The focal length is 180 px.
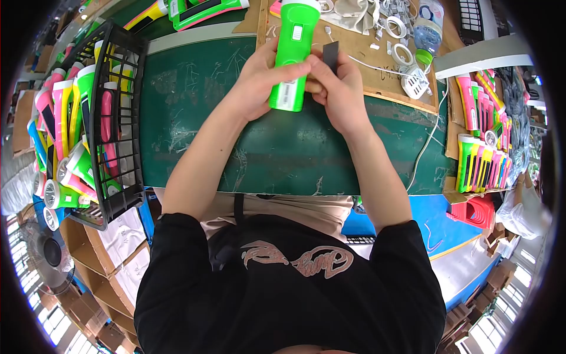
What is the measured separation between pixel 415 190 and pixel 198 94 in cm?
50.8

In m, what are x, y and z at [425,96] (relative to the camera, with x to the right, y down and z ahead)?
(0.338, -0.185, 0.285)

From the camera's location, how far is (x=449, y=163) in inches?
13.19

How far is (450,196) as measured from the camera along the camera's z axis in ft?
1.11

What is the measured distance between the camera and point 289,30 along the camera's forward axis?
0.17m

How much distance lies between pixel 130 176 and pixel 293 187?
337 millimetres

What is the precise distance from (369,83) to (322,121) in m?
0.12

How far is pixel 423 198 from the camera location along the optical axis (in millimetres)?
1100

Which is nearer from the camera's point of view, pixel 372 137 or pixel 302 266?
pixel 372 137

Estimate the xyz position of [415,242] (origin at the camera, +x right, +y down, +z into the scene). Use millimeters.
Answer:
(233, 113, 230)

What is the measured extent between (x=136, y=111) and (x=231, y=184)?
10.22 inches

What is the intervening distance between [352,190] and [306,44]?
0.27 metres

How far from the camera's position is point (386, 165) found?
25.1 centimetres

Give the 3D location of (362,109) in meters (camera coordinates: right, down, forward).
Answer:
(0.111, -0.090, 0.214)

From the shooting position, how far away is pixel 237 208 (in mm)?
442

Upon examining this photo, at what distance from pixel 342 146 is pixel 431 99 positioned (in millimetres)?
271

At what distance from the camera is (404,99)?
269 millimetres

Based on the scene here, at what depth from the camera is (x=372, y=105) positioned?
0.30 metres

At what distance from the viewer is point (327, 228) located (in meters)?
0.44
